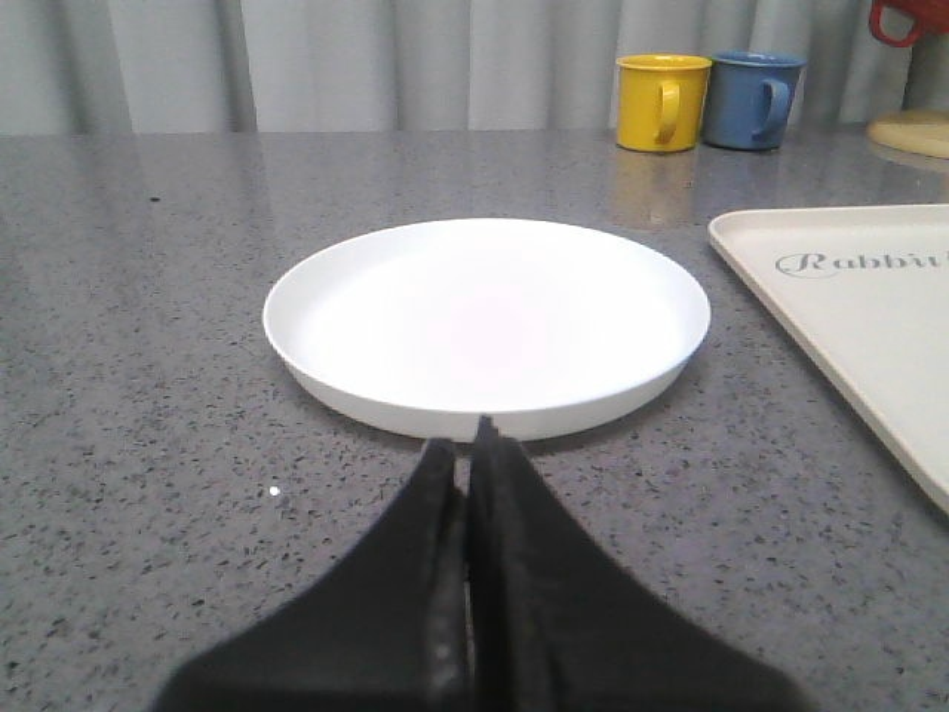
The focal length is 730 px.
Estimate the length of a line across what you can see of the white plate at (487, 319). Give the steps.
Actual size ≈ 16.6 cm
Edge pixels: (266, 334), (709, 325)
Apparent size = √((709 - 266)² + (334 - 325)²) = 443 px
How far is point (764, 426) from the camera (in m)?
0.250
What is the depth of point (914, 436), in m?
0.240
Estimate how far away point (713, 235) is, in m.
0.386
